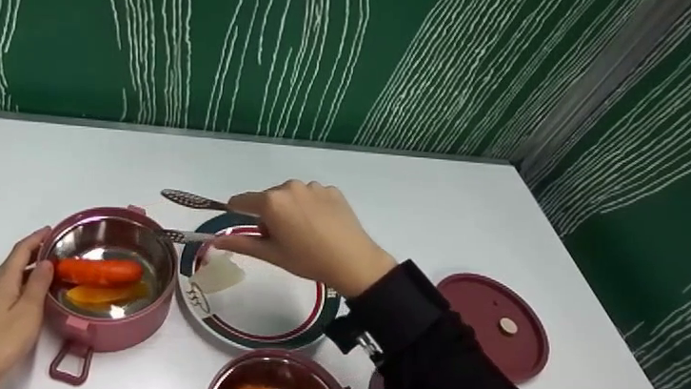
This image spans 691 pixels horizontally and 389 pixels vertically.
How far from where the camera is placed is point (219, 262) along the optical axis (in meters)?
0.58

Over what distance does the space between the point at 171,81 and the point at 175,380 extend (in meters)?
0.43

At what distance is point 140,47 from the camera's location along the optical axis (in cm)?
65.0

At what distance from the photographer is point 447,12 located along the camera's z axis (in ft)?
2.42

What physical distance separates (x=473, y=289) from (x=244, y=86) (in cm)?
42.4

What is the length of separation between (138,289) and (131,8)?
0.36 m

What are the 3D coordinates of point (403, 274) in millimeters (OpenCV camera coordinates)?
(44, 64, 426)

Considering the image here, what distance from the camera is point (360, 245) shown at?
1.426 feet

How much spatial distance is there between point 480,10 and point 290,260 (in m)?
0.49

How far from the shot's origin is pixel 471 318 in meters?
0.69

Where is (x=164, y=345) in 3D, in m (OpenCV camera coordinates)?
(-0.192, 0.164, 0.513)

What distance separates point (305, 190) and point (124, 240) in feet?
0.72

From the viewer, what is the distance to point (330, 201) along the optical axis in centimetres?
46.1

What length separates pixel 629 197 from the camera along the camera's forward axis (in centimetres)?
85.6

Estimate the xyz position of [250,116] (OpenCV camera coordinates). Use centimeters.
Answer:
(-15.0, -12.6, 79.5)

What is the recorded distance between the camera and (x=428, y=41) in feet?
2.53

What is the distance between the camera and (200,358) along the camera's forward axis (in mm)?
520

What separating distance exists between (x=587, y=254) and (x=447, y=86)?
348 millimetres
